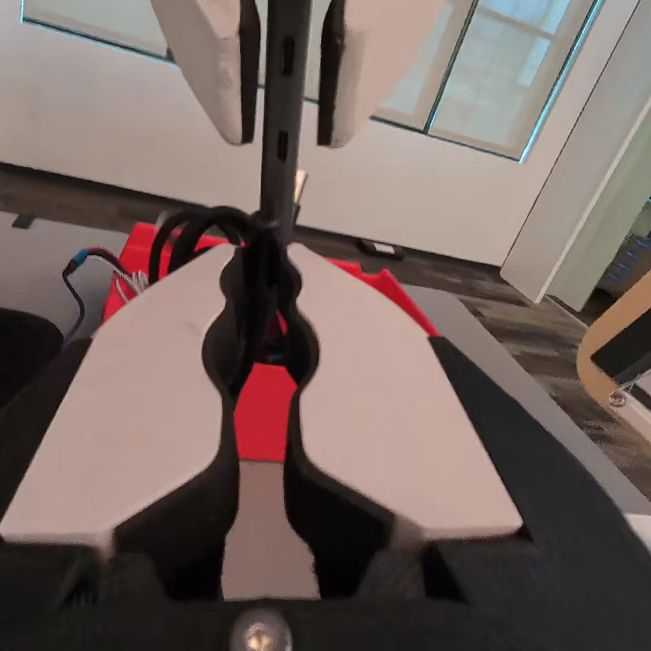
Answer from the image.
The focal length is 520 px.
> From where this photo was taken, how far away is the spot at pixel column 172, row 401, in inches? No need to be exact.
Along the camera's viewing axis, the spot at pixel column 172, row 401 is 3 in out.
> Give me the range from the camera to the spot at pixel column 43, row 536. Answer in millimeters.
The distance between the lens and the spot at pixel column 43, row 536 is 63 mm.
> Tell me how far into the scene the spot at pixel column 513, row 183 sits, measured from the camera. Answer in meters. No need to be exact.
From the viewpoint of this photo, the spot at pixel column 513, row 183 is 3.44 m away.
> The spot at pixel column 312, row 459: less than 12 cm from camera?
yes
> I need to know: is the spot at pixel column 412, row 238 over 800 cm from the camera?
no
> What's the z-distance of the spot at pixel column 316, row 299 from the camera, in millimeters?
The depth of the spot at pixel column 316, row 299 is 106 mm.
